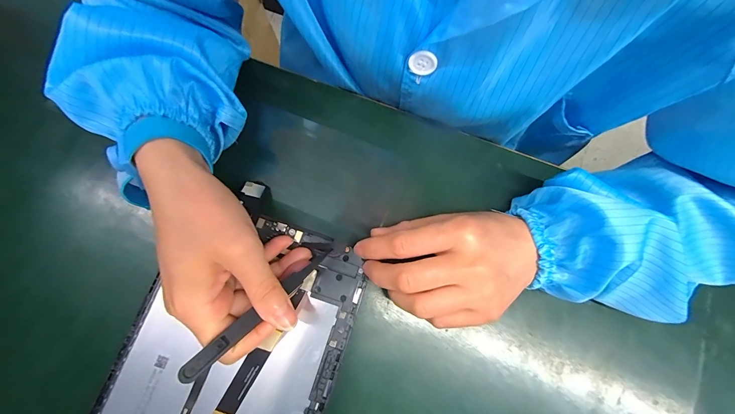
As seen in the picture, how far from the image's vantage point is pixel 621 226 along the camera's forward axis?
20.0 cm

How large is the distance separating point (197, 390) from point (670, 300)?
0.340 metres

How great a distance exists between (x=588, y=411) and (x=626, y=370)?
4.7 centimetres

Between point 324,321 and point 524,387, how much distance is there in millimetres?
168

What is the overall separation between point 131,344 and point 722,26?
0.397m

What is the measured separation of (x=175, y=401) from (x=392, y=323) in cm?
16.4

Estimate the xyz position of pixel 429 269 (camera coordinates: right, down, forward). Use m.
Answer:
(0.039, 0.039, 0.199)

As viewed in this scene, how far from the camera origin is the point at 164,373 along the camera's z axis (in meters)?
0.226

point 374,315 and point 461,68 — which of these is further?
point 374,315

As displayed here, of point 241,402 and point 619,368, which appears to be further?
point 619,368

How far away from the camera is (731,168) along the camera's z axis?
0.197 metres

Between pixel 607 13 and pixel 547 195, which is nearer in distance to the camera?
pixel 607 13

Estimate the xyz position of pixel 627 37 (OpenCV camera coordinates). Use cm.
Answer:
(13.6, -8.8, 16.6)

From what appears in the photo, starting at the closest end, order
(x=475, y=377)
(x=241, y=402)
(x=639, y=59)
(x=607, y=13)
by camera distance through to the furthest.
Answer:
(x=607, y=13) → (x=639, y=59) → (x=241, y=402) → (x=475, y=377)

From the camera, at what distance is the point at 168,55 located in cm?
20.6

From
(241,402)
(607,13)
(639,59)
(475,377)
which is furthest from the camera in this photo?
(475,377)

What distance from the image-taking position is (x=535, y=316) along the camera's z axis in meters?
0.266

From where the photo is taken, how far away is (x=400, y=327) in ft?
0.856

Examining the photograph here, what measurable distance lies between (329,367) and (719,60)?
288 millimetres

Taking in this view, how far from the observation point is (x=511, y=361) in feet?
0.846

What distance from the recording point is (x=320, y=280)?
9.53 inches

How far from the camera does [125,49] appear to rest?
19.9 cm

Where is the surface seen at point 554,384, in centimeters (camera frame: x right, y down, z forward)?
(14.9, 14.1, 25.3)
